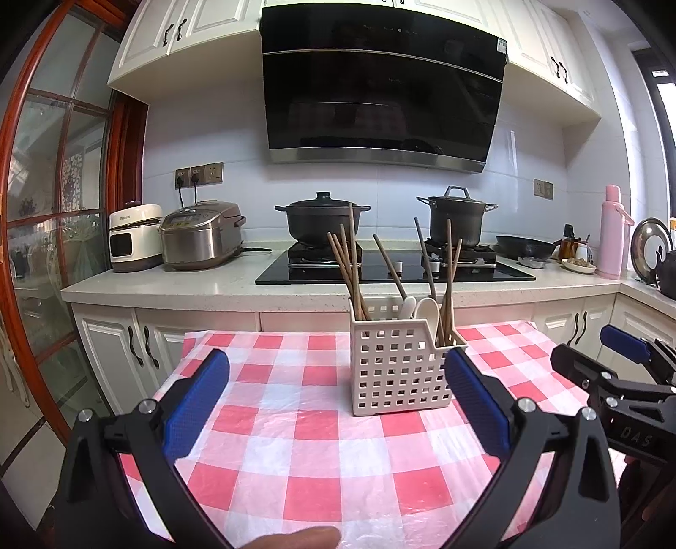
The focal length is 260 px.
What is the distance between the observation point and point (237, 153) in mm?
1000

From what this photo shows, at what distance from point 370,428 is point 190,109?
4.613ft

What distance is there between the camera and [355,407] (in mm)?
315

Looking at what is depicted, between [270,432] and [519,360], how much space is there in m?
0.468

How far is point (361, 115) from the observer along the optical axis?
81.8cm

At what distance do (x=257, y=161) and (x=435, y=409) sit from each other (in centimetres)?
109.4

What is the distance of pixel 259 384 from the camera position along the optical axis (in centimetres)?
38.9

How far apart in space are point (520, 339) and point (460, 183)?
83.2 centimetres

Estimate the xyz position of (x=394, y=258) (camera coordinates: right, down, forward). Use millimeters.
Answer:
(192, -65, 854)

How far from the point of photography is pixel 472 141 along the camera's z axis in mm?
865

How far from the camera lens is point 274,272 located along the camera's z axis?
68.7 centimetres

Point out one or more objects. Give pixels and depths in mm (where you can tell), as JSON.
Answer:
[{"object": "kitchen counter", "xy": [211, 283], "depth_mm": 615}, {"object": "black hob", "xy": [393, 266]}, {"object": "white perforated utensil holder", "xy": [397, 368], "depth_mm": 298}, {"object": "red-and-white checked table cloth", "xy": [296, 444], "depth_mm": 271}]

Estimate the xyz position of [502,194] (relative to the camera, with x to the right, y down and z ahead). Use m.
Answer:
(0.830, -0.422, 1.077)

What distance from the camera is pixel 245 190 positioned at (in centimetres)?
104.6

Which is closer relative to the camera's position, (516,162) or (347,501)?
(347,501)

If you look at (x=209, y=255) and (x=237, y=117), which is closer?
(x=209, y=255)

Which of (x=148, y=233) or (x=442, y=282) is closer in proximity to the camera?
(x=442, y=282)

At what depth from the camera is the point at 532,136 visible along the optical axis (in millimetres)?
985
